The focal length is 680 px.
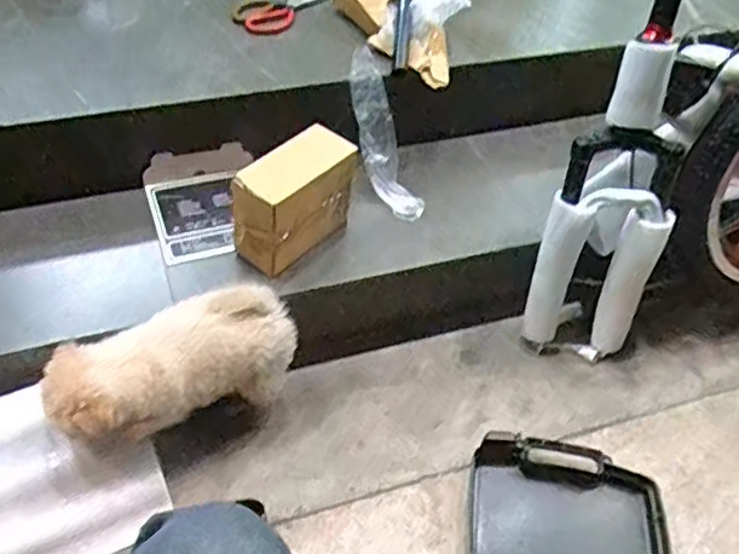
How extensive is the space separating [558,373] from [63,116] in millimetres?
870

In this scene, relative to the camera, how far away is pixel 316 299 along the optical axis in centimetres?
103.5

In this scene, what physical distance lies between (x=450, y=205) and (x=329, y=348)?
308 millimetres

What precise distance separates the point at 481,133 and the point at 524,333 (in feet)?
1.19

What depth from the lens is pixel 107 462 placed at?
33.96 inches

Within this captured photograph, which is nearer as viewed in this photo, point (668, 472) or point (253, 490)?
point (253, 490)

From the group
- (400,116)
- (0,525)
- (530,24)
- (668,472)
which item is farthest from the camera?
(530,24)

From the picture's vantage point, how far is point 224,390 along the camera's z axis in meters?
0.90

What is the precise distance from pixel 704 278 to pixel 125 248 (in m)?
0.93

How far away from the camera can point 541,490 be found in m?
0.98

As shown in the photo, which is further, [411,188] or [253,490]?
[411,188]

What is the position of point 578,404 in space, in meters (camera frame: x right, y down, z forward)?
(0.325, 0.199, 1.080)

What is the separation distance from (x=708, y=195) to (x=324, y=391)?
63.6 centimetres

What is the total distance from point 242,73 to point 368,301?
0.43 m

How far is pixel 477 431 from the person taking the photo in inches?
40.55

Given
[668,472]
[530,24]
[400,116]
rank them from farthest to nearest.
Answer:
1. [530,24]
2. [400,116]
3. [668,472]

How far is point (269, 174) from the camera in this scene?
0.91 metres

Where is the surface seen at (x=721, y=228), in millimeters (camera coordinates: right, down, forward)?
(533, -74, 1065)

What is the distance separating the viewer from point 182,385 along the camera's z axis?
33.87 inches

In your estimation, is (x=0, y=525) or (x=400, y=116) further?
(x=400, y=116)

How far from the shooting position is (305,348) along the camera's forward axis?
1.05 metres

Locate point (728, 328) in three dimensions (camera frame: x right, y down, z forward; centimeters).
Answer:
(61.2, 8.8, 119.8)

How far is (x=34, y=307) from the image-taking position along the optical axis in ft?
3.08
